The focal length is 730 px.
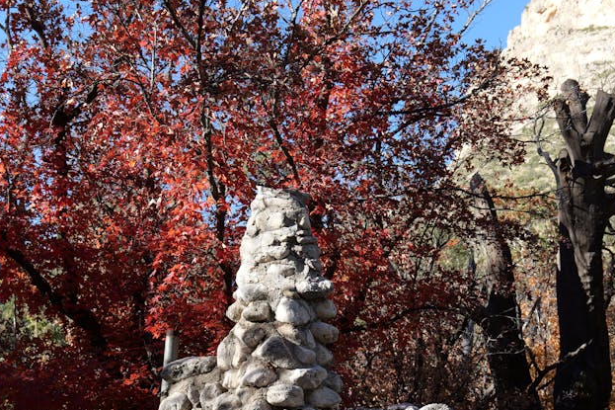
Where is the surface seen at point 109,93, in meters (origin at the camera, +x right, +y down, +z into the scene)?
(-1.80, -1.00, 6.62)

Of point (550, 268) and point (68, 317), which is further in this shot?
point (550, 268)

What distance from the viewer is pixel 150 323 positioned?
233 inches

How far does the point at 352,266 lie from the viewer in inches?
270

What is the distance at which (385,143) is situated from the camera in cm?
755

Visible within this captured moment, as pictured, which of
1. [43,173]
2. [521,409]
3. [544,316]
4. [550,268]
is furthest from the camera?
[544,316]

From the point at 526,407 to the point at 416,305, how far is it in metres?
2.22

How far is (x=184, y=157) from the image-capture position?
5847 millimetres

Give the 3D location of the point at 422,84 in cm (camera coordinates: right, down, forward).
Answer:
(121, -127, 786)

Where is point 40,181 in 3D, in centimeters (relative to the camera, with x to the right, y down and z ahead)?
(-235, -21, 637)

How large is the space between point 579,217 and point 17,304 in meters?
6.38

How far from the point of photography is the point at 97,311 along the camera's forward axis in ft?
22.2

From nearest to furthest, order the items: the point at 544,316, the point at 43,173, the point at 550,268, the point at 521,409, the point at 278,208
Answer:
the point at 278,208, the point at 43,173, the point at 521,409, the point at 550,268, the point at 544,316

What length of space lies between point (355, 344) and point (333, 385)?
6.36ft

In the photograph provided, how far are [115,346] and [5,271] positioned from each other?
1.26 m

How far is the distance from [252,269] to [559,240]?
510 cm

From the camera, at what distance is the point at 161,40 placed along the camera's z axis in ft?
19.9

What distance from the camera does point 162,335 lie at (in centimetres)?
660

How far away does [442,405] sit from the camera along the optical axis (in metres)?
5.51

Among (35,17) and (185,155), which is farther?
(35,17)

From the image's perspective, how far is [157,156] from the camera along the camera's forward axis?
5936mm

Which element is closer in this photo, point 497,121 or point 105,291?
point 105,291

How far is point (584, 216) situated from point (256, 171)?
416cm
